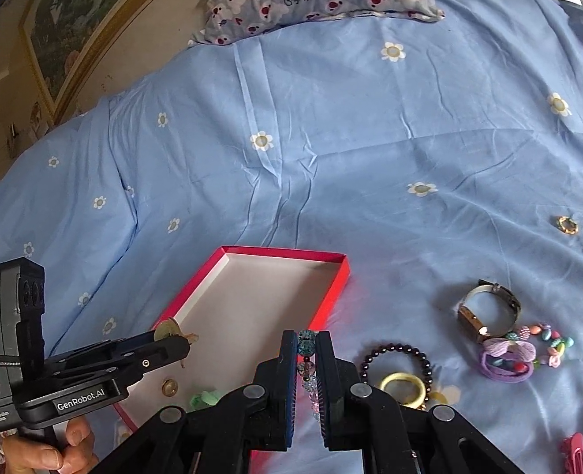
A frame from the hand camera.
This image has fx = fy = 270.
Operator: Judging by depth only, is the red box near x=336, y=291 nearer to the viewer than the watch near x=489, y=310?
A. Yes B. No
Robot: B.
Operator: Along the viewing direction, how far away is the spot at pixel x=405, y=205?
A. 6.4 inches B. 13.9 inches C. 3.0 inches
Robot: B.
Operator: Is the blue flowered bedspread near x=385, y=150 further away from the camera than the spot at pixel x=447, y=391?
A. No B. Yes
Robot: B.
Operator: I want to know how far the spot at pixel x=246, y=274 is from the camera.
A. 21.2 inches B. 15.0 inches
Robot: B.
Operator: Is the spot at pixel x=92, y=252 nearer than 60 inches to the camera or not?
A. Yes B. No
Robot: A.
